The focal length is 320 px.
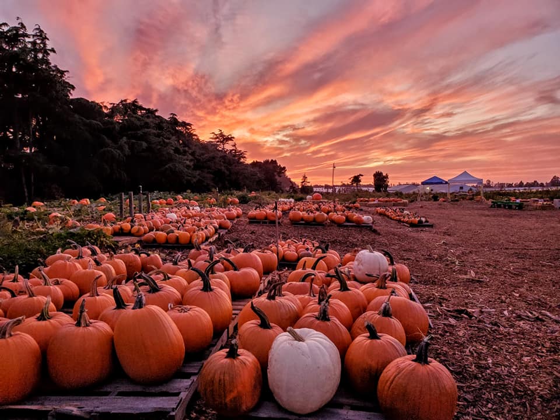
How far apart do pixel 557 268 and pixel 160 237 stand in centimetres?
729

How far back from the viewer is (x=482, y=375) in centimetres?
226

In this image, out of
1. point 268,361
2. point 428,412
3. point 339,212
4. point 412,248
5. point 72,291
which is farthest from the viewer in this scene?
point 339,212

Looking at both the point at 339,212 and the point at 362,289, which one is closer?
the point at 362,289

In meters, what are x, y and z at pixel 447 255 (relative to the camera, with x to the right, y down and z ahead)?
(3.51, 0.95, 6.79)

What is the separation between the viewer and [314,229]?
9539 millimetres

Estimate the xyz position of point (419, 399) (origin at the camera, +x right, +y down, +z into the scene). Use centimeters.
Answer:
(64, 86, 147)

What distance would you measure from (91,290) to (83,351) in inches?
28.6

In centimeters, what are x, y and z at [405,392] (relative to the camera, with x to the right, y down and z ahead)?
(57, 83, 148)

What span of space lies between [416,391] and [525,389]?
1.21m

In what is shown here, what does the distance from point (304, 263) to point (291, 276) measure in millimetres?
356

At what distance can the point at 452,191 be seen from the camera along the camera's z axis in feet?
150

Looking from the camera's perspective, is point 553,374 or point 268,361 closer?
point 268,361

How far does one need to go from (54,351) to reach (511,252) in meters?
8.17

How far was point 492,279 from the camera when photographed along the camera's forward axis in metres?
4.86

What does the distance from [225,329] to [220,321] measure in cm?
10

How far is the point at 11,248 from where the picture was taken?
14.1 ft

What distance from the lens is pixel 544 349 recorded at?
2.65 metres

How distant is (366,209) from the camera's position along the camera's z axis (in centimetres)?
1975

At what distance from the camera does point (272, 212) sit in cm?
1009

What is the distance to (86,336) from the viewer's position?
5.64 feet

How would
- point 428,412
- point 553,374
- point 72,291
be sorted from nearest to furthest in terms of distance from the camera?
point 428,412, point 553,374, point 72,291

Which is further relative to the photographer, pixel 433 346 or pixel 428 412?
pixel 433 346
